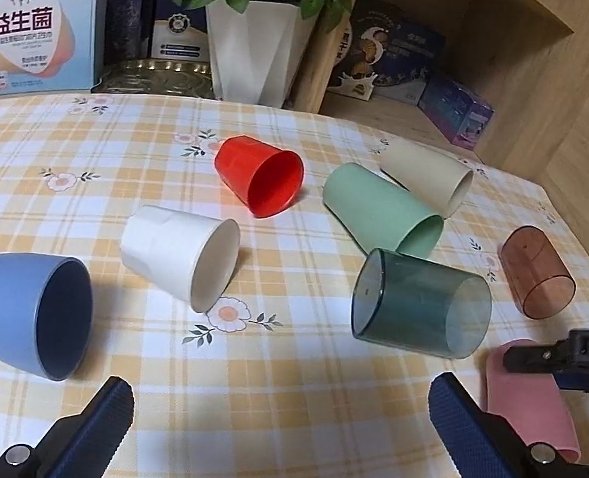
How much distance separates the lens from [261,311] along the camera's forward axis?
0.256 meters

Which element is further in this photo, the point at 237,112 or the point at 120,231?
the point at 237,112

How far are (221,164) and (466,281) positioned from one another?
0.230m

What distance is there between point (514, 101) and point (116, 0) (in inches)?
30.30

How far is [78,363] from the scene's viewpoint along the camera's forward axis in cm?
18.5

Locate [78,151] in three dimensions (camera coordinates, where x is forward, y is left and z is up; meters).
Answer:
(0.336, 0.227, 0.098)

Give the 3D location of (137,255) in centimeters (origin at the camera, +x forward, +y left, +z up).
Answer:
(22.2, 10.1, -0.9)

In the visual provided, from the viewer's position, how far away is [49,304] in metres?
0.173

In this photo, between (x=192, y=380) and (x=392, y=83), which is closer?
(x=192, y=380)

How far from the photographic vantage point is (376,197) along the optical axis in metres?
0.305

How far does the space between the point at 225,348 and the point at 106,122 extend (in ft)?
1.078

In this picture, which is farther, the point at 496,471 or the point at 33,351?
the point at 33,351

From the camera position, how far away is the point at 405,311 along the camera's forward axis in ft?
0.746

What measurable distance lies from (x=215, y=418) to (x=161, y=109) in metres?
0.392

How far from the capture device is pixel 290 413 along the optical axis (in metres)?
0.206

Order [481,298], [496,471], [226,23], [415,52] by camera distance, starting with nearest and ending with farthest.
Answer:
[496,471] → [481,298] → [226,23] → [415,52]

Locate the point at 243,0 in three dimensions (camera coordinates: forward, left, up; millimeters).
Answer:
(359, 55, 278)

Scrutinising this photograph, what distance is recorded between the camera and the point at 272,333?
245mm

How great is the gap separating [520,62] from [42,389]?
85.3 centimetres

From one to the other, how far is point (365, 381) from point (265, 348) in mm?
73

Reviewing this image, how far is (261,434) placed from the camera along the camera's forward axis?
0.627 ft

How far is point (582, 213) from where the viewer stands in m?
0.557

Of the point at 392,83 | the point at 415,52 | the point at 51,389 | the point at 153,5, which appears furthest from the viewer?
the point at 392,83
